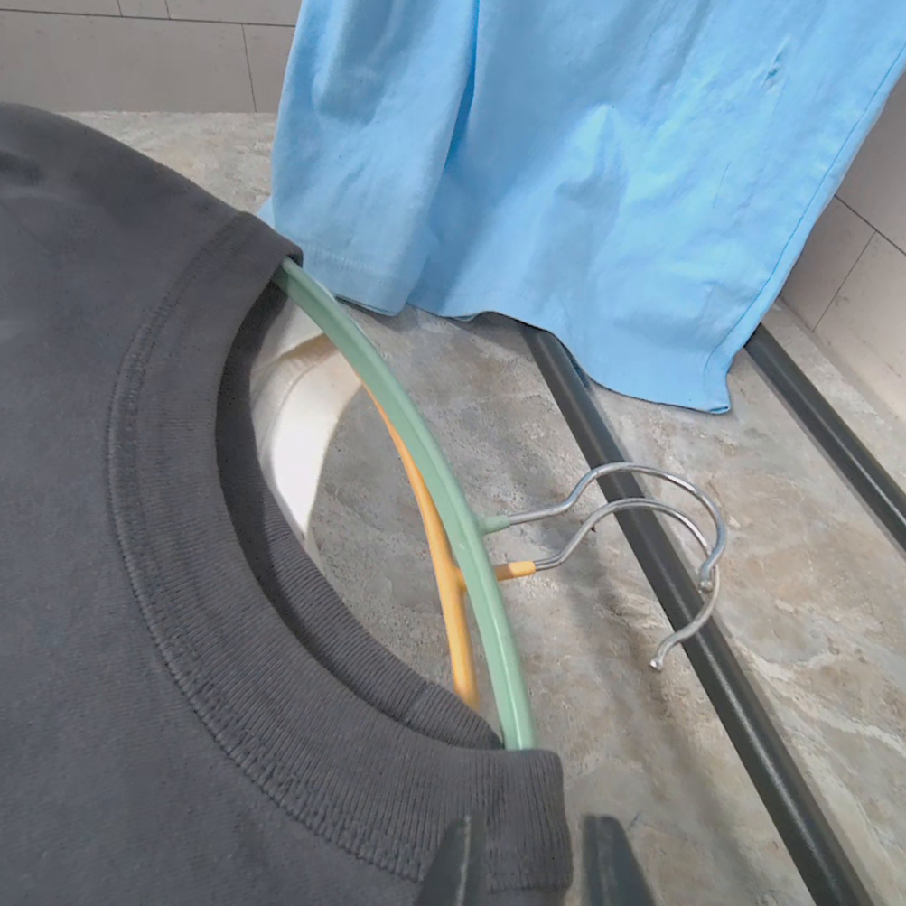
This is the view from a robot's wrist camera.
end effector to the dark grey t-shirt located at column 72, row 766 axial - 19 mm
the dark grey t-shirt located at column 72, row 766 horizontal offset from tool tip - left by 88 mm
